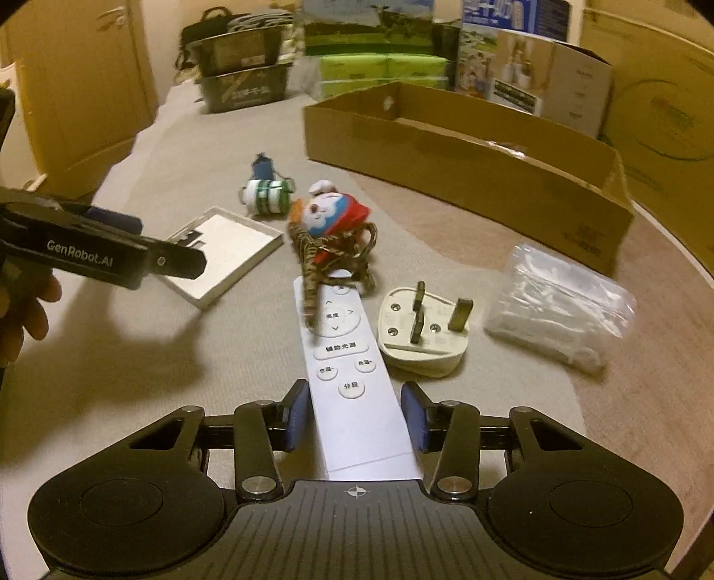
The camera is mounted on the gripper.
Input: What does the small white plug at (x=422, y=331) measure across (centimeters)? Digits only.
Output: 5
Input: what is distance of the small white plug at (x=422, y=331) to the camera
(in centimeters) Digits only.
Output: 17
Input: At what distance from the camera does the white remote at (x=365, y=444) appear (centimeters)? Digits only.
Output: 12
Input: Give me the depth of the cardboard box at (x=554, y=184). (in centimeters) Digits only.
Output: 22
